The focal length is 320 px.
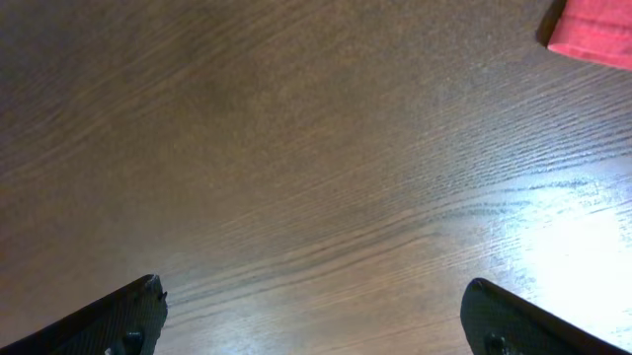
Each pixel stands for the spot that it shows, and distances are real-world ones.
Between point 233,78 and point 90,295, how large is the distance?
24.7cm

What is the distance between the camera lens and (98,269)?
28.3 centimetres

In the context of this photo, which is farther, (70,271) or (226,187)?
(70,271)

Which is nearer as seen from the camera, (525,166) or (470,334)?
(470,334)

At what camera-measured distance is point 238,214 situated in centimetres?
24.6

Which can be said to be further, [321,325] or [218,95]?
[321,325]

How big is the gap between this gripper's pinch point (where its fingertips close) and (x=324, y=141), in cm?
13.8

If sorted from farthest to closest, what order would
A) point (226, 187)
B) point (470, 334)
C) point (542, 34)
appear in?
1. point (226, 187)
2. point (542, 34)
3. point (470, 334)

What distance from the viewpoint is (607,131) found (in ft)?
0.630

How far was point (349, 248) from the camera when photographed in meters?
0.240

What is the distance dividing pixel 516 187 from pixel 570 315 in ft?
0.360

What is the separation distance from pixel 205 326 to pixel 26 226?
0.182 meters

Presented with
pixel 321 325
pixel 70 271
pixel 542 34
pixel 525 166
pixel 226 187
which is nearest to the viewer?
pixel 542 34

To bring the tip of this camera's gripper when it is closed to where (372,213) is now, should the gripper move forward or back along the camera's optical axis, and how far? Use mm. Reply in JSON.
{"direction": "forward", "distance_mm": 135}

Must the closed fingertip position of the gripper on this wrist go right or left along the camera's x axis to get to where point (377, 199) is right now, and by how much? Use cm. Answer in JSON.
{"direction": "right", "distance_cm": 4.6}

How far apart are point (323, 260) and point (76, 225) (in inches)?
8.40

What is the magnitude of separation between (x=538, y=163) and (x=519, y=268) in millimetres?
78

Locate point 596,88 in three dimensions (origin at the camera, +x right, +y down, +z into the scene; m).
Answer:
(0.166, -0.052, 0.186)

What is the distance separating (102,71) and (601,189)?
346 millimetres

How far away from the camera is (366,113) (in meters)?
0.210

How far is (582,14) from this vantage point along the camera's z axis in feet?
0.568

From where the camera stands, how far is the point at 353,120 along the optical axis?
21.2 cm

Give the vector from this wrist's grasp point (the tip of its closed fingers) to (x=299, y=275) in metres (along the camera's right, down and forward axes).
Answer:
(-0.010, 0.044, 0.159)

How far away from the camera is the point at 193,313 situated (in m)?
0.282

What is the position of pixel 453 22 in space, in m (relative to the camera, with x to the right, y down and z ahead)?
(0.083, -0.091, 0.187)

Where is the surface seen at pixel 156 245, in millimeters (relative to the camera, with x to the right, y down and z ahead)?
(-130, 57, 266)

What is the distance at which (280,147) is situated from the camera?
0.737ft
